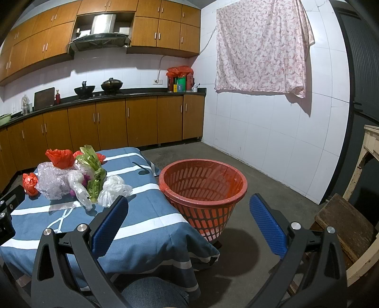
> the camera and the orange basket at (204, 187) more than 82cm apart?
No
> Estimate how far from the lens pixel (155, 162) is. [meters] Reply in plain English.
The range from the camera to pixel (155, 162) is 1.605m.
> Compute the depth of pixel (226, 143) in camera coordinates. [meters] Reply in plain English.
The camera is separated from pixel (226, 143) by 1.874m.
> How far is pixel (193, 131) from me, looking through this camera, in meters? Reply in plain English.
Pixel (193, 131) sits 2.187m from the camera.
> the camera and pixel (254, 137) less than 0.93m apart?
No
